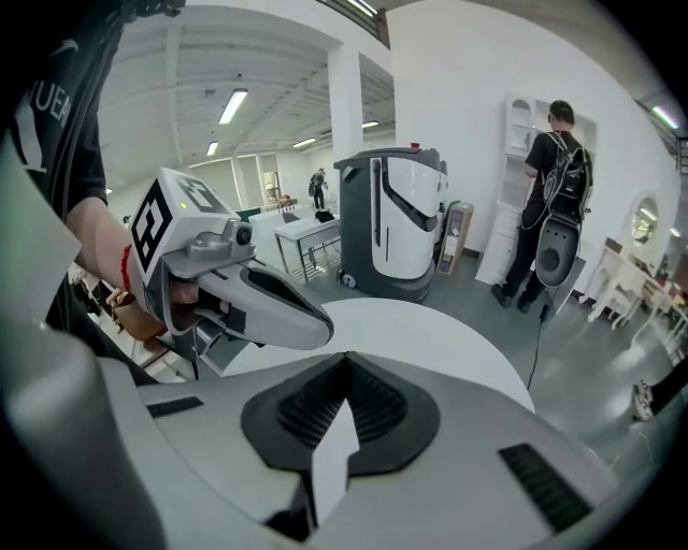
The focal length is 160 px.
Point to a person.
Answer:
[534, 159]

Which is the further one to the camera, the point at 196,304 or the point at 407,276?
the point at 407,276

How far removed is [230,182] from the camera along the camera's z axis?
15.550ft

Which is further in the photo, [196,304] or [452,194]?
[452,194]

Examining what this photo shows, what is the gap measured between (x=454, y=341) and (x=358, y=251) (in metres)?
1.044

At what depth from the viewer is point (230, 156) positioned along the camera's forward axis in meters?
4.322

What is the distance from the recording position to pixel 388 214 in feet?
3.187

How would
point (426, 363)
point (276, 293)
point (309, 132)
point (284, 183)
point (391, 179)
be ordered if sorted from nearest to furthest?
point (276, 293), point (426, 363), point (391, 179), point (309, 132), point (284, 183)

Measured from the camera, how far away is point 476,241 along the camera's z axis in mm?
1755

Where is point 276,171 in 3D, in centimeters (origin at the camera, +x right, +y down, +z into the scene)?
(-285.4, -416.9, 575.2)

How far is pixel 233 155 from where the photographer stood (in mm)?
4410

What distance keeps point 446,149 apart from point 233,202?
6.623m

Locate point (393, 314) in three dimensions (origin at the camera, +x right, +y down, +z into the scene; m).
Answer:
(0.099, 0.087, 0.325)

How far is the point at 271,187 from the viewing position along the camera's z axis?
5912mm

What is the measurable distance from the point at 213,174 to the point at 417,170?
669.8 cm

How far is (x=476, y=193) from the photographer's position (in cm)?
151.9

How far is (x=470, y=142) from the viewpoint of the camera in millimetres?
1275

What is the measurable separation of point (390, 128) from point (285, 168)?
442.4 centimetres
